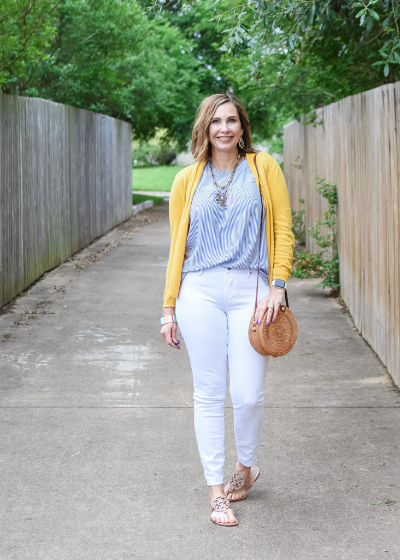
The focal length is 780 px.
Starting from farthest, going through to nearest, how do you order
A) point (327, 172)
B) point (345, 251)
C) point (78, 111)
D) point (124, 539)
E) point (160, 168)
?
point (160, 168) > point (78, 111) > point (327, 172) > point (345, 251) > point (124, 539)

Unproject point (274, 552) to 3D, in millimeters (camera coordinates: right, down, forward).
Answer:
(300, 1103, 3148)

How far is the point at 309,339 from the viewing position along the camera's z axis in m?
6.79

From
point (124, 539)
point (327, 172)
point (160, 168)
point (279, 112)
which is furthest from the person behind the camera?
point (160, 168)

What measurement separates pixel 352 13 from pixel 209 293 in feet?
17.4

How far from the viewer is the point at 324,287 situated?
892cm

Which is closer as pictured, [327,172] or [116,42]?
[327,172]

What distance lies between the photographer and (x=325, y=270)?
1023 cm

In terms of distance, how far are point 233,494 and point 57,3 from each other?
9.09 meters

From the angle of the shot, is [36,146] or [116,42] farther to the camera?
[116,42]

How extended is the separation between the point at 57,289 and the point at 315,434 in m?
5.28

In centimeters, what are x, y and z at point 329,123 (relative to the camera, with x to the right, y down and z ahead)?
(156, -188, 936)

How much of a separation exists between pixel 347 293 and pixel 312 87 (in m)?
6.61

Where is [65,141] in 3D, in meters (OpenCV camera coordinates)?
(-2.00, -2.05, 11.52)

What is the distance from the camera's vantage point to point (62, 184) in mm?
11242

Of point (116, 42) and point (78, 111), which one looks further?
point (116, 42)

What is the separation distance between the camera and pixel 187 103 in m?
24.8

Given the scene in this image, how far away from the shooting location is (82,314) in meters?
7.78

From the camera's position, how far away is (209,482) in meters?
3.50

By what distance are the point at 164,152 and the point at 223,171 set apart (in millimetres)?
43020

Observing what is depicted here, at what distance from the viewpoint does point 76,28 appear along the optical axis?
1514cm

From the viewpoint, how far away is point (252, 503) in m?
3.63

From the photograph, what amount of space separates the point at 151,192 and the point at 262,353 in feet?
93.1
